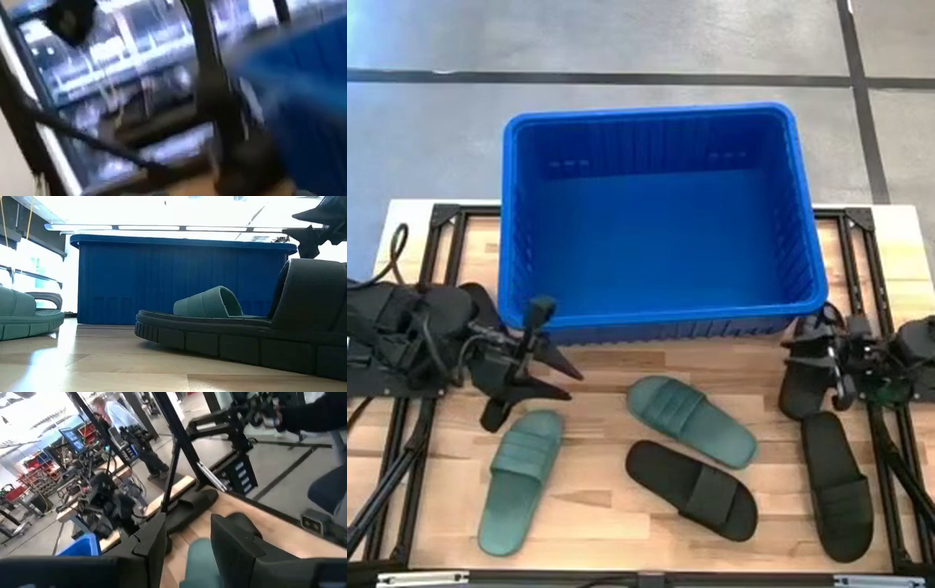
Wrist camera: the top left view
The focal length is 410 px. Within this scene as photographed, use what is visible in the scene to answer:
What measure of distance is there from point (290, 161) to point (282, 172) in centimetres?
14.7

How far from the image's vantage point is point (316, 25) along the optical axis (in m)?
0.561

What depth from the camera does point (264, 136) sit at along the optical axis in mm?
650

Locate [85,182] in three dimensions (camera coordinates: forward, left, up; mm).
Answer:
(867, 187, -181)

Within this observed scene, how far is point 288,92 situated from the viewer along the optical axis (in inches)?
10.80

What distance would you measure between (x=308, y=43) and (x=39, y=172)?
541 millimetres

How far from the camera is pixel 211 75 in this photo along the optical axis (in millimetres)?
746

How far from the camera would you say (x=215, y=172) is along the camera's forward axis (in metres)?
0.749

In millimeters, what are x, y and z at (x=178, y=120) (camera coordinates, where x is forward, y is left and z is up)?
(1124, -15, -64)

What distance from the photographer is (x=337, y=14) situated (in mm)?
561

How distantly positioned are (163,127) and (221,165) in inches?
15.45

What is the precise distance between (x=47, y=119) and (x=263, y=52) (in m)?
0.433

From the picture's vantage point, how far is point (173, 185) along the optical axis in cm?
77.8

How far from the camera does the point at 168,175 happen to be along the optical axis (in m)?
0.799

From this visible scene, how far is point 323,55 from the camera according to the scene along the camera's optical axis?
1.849 feet

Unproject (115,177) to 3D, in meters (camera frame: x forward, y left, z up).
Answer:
(0.877, 0.124, -0.172)
